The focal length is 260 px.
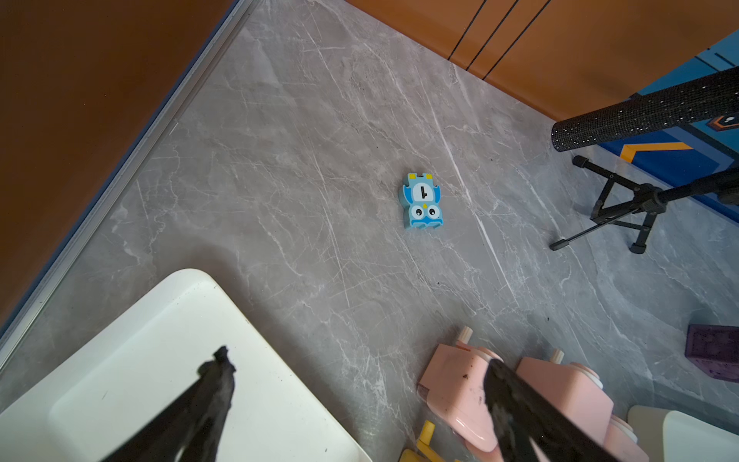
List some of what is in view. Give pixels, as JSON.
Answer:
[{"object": "purple cube", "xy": [714, 351]}]

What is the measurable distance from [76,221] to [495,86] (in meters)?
0.64

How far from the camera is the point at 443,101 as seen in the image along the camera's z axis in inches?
16.26

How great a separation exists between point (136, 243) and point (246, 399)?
0.626ft

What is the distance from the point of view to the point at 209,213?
29.6 centimetres

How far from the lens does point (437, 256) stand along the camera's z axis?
34.7 centimetres

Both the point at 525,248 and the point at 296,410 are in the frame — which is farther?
the point at 525,248

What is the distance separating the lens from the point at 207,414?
0.278 ft

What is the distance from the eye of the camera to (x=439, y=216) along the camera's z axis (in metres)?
0.34

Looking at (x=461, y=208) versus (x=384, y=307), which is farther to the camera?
(x=461, y=208)

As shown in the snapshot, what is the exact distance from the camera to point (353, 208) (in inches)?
13.23

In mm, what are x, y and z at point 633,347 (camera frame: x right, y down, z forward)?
(404, 168, 383)

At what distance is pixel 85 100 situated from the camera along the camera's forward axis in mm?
265

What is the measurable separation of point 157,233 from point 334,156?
0.22 m

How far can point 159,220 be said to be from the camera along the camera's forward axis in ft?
0.93

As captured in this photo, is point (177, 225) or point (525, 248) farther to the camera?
point (525, 248)

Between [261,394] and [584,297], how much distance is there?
0.45m

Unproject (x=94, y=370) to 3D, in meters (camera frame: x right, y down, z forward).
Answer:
(-0.248, 0.124, 0.238)
